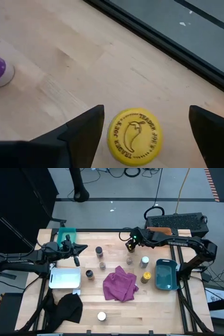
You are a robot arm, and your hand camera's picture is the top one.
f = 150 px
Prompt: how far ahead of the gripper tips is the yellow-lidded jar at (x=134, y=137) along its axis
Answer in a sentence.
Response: The approach depth from the fingertips to the yellow-lidded jar at (x=134, y=137) is about 0.9 cm.

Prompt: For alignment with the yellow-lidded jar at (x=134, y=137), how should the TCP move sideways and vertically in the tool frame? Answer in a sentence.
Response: Getting the TCP in line with the yellow-lidded jar at (x=134, y=137) takes 1.0 cm to the left and 3.1 cm down.

